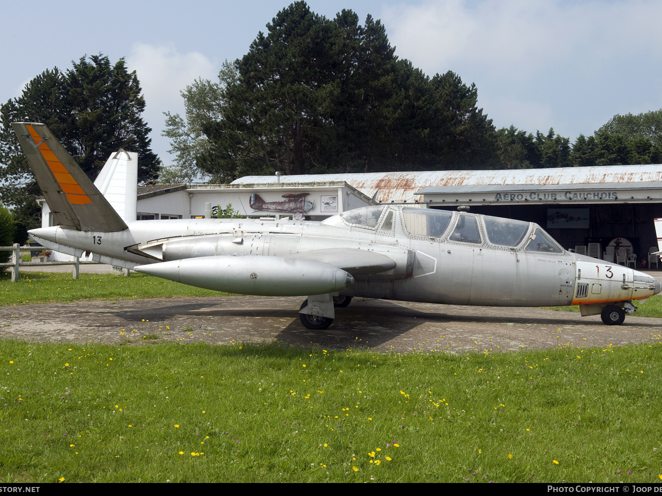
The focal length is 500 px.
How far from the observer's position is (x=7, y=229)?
20.1 meters

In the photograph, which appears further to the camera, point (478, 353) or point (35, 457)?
point (478, 353)

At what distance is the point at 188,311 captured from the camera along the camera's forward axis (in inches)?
465

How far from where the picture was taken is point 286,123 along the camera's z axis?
50053mm

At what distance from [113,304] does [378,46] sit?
51.0 meters

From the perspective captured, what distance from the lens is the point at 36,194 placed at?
5993 centimetres

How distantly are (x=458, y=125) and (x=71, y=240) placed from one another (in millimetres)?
59242

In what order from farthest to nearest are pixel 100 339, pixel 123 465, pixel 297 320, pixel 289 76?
pixel 289 76 > pixel 297 320 > pixel 100 339 > pixel 123 465

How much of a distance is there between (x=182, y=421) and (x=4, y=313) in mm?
8220

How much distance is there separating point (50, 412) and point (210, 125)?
2095 inches

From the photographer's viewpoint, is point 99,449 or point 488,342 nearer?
point 99,449

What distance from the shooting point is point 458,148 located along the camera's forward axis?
6398 cm

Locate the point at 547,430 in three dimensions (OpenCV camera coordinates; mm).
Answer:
(2141, 1811, 4970)

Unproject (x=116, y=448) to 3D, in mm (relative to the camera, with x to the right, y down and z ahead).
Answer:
(-1856, 1741, 4369)

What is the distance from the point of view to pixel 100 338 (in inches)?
340

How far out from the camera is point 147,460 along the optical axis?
4199 mm

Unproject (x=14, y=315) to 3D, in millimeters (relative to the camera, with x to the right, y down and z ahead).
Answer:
(-6718, 1431, 10706)

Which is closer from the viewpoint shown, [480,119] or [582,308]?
[582,308]

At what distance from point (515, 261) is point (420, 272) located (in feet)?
6.64

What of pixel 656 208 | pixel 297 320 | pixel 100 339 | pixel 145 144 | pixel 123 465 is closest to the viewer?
pixel 123 465

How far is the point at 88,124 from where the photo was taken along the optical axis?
58.4m

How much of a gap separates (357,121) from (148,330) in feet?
157

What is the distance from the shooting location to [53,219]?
431 inches
